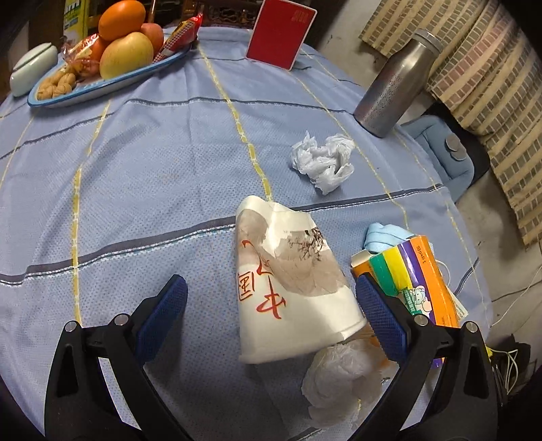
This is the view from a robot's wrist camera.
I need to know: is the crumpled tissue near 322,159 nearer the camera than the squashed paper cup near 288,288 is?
no
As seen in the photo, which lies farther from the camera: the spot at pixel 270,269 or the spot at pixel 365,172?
spot at pixel 365,172
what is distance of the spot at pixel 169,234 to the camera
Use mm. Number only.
127
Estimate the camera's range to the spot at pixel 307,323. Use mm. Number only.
91
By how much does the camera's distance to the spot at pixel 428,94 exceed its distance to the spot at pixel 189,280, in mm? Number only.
596
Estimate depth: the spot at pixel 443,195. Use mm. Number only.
285
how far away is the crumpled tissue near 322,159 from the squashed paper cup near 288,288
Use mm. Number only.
118
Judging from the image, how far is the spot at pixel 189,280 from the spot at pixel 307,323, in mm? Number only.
74
